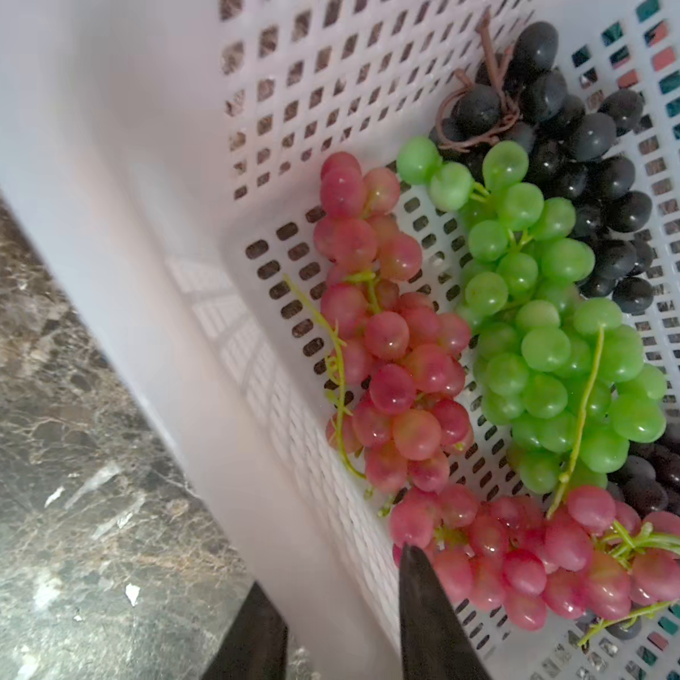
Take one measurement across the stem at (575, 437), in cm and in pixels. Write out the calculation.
True span ≈ 6.9 cm
Opposite edges: (554, 513), (604, 339)
Apparent span = √((604 − 554)² + (513 − 339)²) = 181 px
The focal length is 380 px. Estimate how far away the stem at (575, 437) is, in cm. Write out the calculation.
Depth = focal length × true span ÷ apparent span = 380 × 6.9 ÷ 181 = 14.5 cm
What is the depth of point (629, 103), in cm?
15.5
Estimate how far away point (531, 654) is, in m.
0.180
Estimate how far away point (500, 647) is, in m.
0.182
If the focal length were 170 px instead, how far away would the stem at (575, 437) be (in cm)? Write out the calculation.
Depth = focal length × true span ÷ apparent span = 170 × 6.9 ÷ 181 = 6.5 cm
